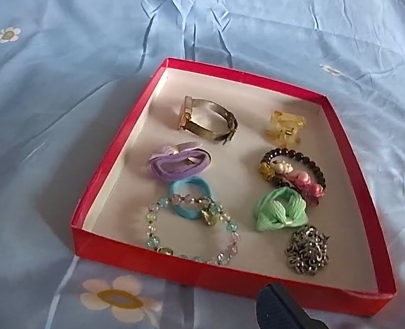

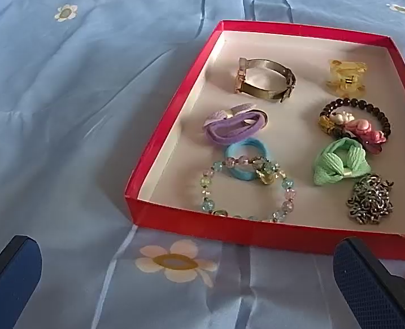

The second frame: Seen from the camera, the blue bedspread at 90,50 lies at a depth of 454 mm.
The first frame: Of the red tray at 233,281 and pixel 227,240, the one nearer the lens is the red tray at 233,281.
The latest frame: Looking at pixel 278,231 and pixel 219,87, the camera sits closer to pixel 278,231.
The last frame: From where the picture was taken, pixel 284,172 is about 248 mm away.
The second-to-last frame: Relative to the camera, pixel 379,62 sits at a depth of 584 mm.
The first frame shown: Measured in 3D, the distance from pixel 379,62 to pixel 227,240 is 575 mm.
